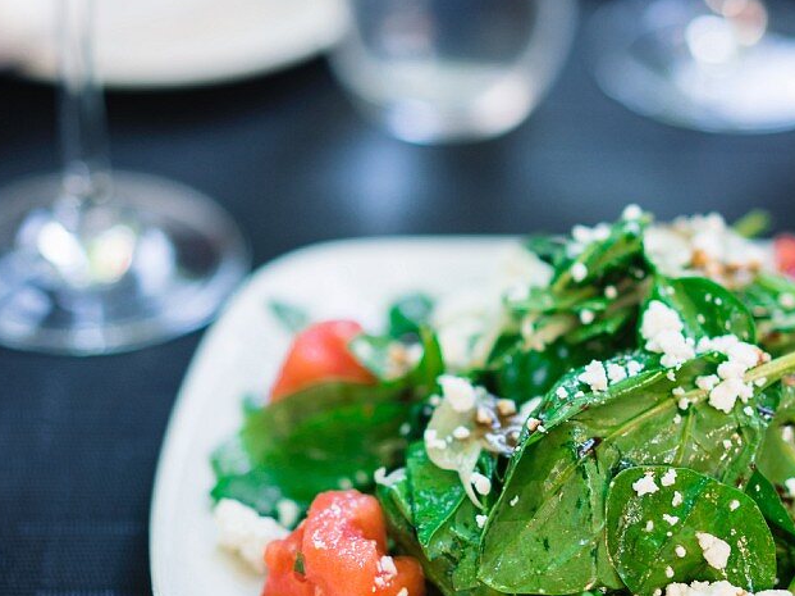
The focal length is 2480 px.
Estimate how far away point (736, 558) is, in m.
0.43
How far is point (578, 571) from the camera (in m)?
0.43
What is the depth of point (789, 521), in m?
0.45
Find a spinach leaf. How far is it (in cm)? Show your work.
Location: (581, 462)
Edges: (480, 567), (771, 391)
Span in pixels = sqrt((771 - 480)^2 + (567 - 391)^2) = 340 px
Actual span: about 6.0 cm
Distance = focal length * actual span / span in pixels = 2480 * 6.0 / 340 = 43.8 cm
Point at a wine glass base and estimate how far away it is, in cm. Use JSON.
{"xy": [714, 72], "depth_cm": 68.0}
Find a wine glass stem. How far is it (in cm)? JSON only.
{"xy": [78, 80], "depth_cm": 57.0}
